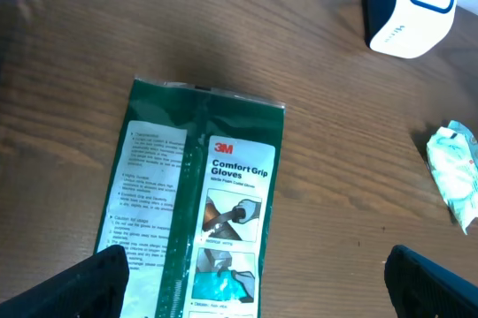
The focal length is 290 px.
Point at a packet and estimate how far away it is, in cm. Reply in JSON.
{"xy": [188, 210], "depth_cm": 23.1}
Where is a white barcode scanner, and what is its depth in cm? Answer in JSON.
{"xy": [410, 23], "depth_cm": 33.0}
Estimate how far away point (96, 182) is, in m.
0.23
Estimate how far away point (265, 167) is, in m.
0.25
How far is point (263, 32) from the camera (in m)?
0.32
